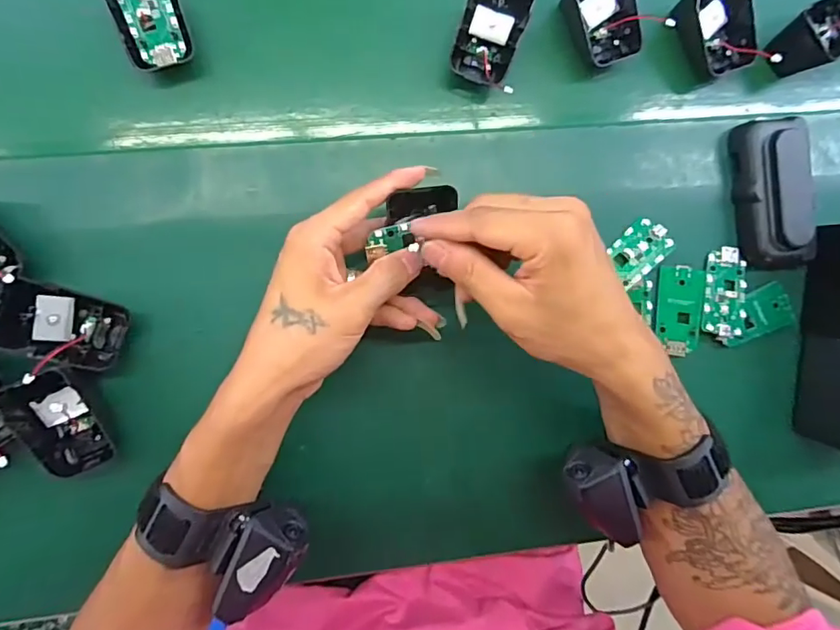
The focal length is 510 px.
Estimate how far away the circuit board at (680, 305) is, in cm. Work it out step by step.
Edges: (683, 265), (675, 356)
Physical span ≈ 6.7 cm
Span in pixels = √((683 − 675)² + (356 − 265)²) = 91 px
Distance = focal length × physical span ÷ span in pixels = 510 × 6.7 ÷ 91 = 37.5 cm
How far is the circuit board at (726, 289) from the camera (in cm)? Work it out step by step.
Edges: (731, 246), (724, 344)
Physical span ≈ 7.2 cm
Span in pixels = √((731 − 724)² + (344 − 246)²) = 98 px
Distance = focal length × physical span ÷ span in pixels = 510 × 7.2 ÷ 98 = 37.5 cm
